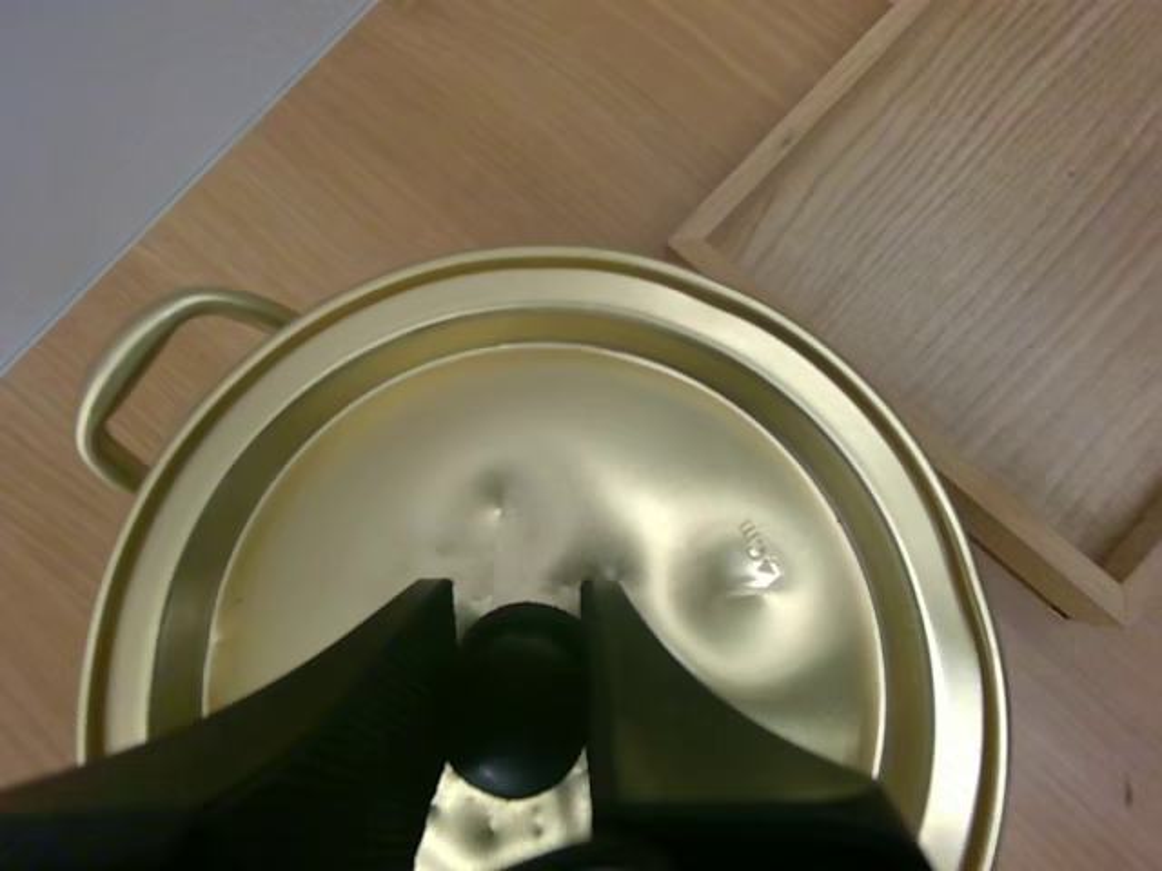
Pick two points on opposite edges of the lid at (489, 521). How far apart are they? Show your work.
Actual span ≈ 15.8 cm
Endpoints: (149, 477), (977, 586)
Span in pixels = sqrt((977 - 149)^2 + (586 - 477)^2) = 835 px
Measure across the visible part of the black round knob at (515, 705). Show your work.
Actual span ≈ 3.1 cm
Endpoints: (515, 605), (515, 797)
Span in pixels = 797 - 605 = 192 px
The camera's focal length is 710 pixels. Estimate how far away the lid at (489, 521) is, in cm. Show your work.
Depth = focal length * actual span / span in pixels = 710 * 15.8 / 835 = 13.4 cm
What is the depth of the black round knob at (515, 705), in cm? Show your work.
Depth = focal length * actual span / span in pixels = 710 * 3.1 / 192 = 11.5 cm
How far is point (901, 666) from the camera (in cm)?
13.6
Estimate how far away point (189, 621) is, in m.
0.139
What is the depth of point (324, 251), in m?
0.240
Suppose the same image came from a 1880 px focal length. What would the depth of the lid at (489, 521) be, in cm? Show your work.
Depth = focal length * actual span / span in pixels = 1880 * 15.8 / 835 = 35.6 cm
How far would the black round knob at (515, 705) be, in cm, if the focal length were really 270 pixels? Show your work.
Depth = focal length * actual span / span in pixels = 270 * 3.1 / 192 = 4.4 cm
